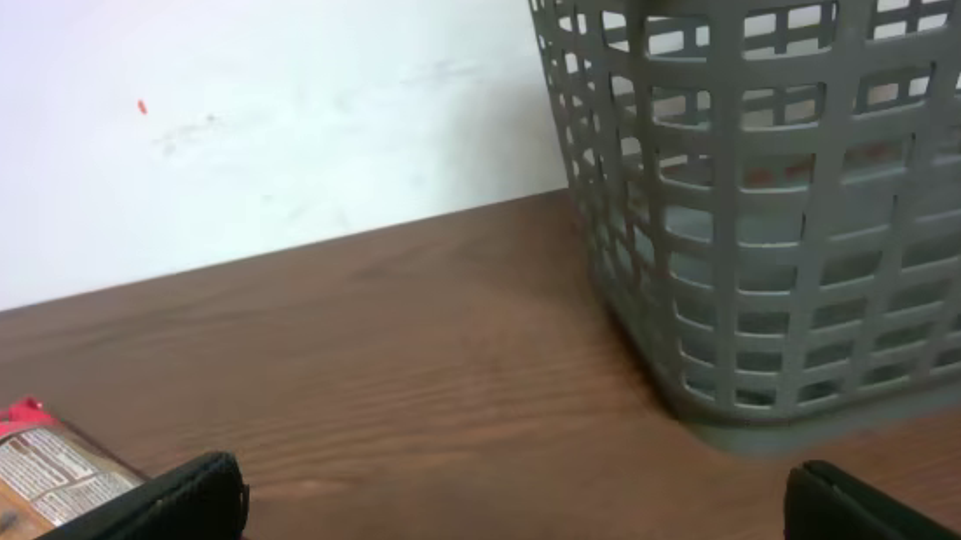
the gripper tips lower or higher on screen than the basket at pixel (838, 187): lower
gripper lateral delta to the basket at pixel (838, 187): 11.0 cm to the right
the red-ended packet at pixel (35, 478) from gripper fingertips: 33.6 cm
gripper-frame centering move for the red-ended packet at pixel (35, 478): 25.6 cm to the left and 15.3 cm down
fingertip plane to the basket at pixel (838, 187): 11.4 cm
